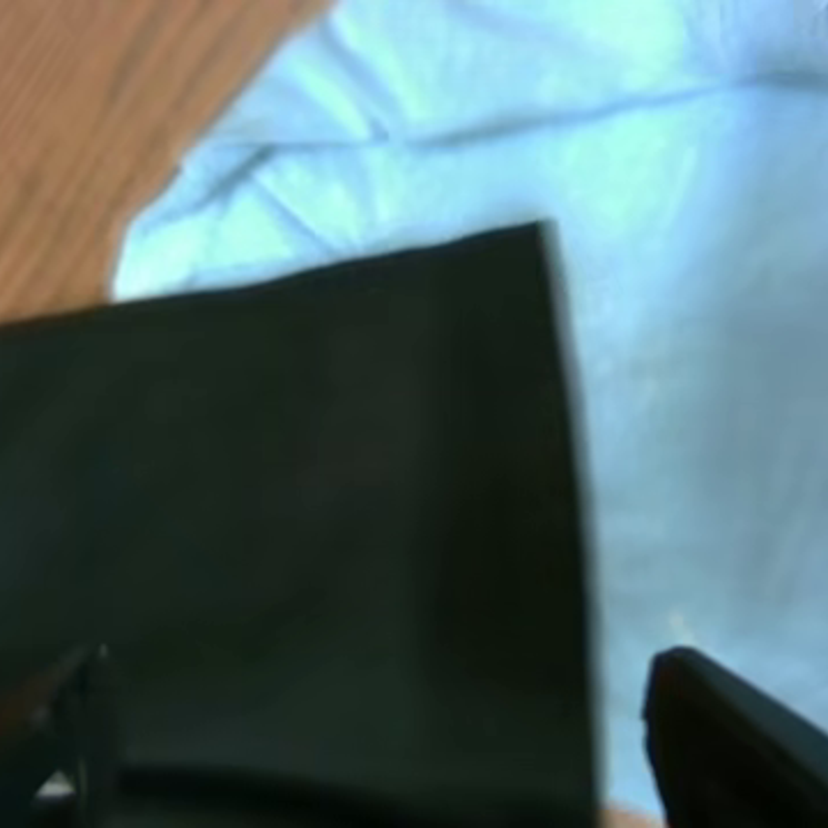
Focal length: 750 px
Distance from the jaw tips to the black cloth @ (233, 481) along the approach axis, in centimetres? 11.4 centimetres
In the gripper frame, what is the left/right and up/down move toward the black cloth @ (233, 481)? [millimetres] Left 43 millimetres, down 36 millimetres
